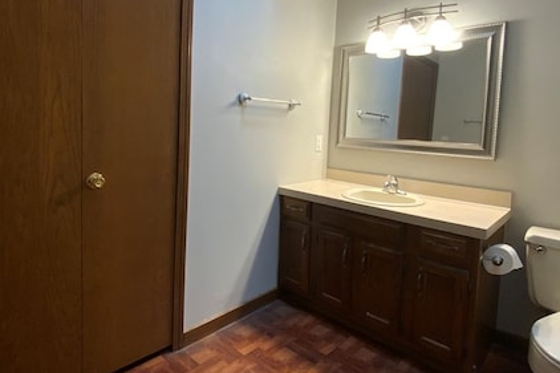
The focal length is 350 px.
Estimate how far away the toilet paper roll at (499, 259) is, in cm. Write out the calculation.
Edge pixels: (480, 260), (521, 260)
Actual size: about 18.5 cm
Apparent size = 521 - 480 = 41 px
Depth = focal length * actual size / apparent size = 350 * 18.5 / 41 = 157.9 cm
